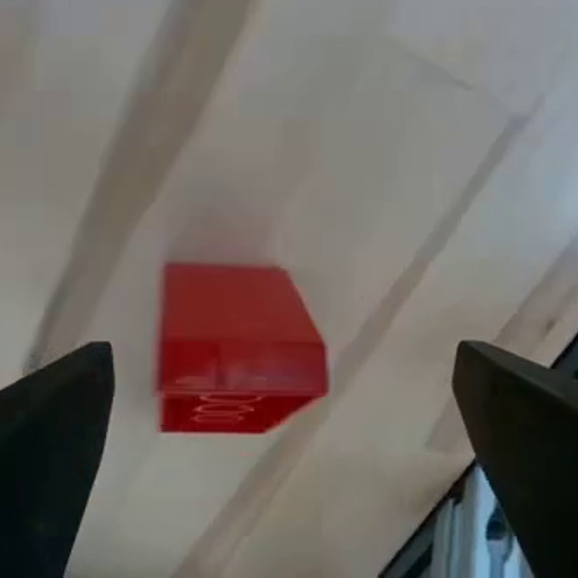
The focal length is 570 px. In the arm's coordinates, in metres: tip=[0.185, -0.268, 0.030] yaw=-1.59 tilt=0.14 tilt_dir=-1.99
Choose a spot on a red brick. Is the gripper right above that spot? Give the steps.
Red brick: at (237, 349)
Spot straight below the gripper: (294, 368)
Offset right in the image ≈ -0.011 m
Offset up in the image ≈ 0.006 m
Image right, in the arm's axes = (cos(yaw), sin(yaw)) = (cos(-1.59), sin(-1.59)) = (-0.019, -1.000)
Image up, in the arm's axes = (-sin(yaw), cos(yaw)) = (1.000, -0.019)
Move = offset right · image right + offset up · image up = -0.011 · (-0.019, -1.000) + 0.006 · (1.000, -0.019) = (0.006, 0.011) m
New position = tip + move = (0.185, -0.268) + (0.006, 0.011) = (0.191, -0.257) m
Length of the move = √(0.006² + 0.011²) = 0.013 m
Lined up (within 0.02 m)? 0.013 < 0.02, so yes
